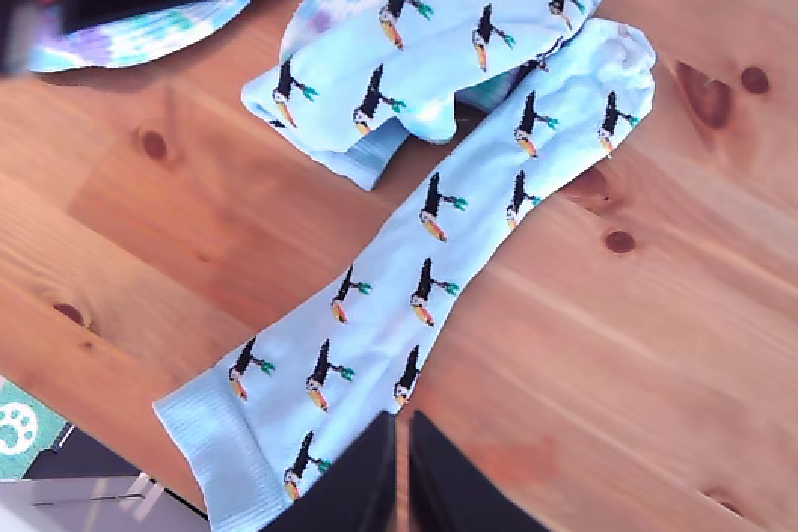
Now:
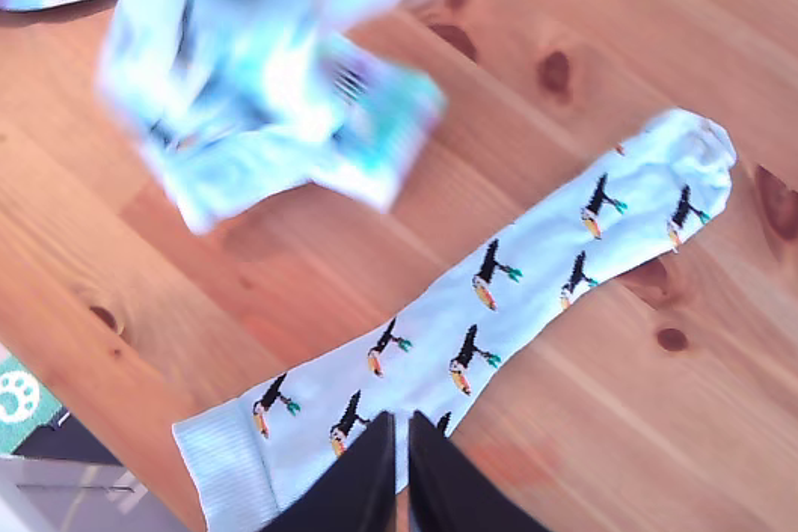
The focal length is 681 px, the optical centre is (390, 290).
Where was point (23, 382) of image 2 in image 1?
[18, 412]
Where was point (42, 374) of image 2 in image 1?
[19, 378]
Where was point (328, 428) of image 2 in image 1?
[303, 380]
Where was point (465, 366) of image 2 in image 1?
[425, 299]
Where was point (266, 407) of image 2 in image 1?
[241, 372]
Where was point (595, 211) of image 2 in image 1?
[527, 131]
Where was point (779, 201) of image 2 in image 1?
[703, 93]
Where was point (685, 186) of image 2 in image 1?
[611, 92]
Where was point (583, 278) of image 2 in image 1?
[525, 196]
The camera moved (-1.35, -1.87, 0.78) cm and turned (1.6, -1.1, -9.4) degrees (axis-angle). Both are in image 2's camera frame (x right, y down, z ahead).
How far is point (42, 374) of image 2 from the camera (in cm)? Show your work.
In image 1: (19, 378)
Lens distortion: small
Without the rotation = (19, 378) rotated by (-1.6, 1.1, 9.4) degrees = (24, 336)
Parallax in y = 336 - 374 = -38 px
Pixels from centre = 336 - 290 = 46 px
Depth = (focal length * move down - pixels from centre * move ahead) / parallax = (681 * (-1.87) - 46 * 0.78) / (-38) = (-1273.47 - 35.88) / (-38) = -1309.35 / (-38) = 34.5 cm
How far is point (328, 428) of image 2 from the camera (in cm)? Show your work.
In image 1: (303, 380)
Lens distortion: small
Without the rotation = (303, 380) rotated by (-1.6, 1.1, 9.4) degrees = (301, 385)
Parallax in y = 385 - 428 = -43 px
Pixels from centre = 385 - 290 = 95 px
Depth = (focal length * move down - pixels from centre * move ahead) / parallax = (681 * (-1.87) - 95 * 0.78) / (-43) = (-1273.47 - 74.1) / (-43) = -1347.57 / (-43) = 31.3 cm
